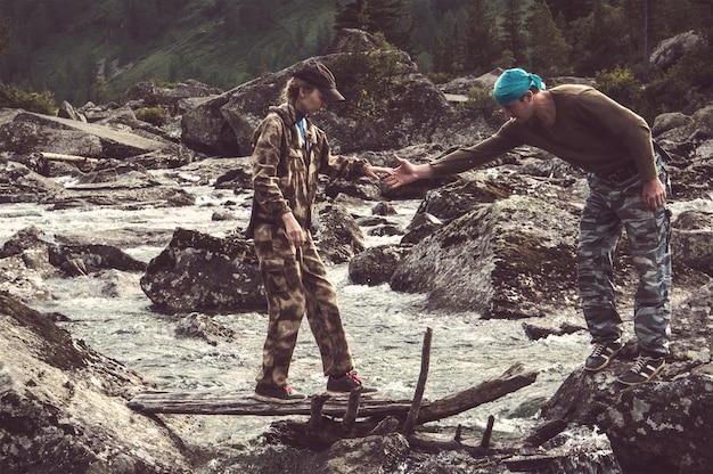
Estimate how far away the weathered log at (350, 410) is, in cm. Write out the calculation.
Edge pixels: (358, 387), (347, 428)
Actual span ≈ 28.9 cm
Span in the image = √((358 - 347)² + (428 - 387)²) = 42 px
Focal length ≈ 820 px
Distance = focal length × actual span / span in the image = 820 × 28.9 / 42 = 564.2 cm
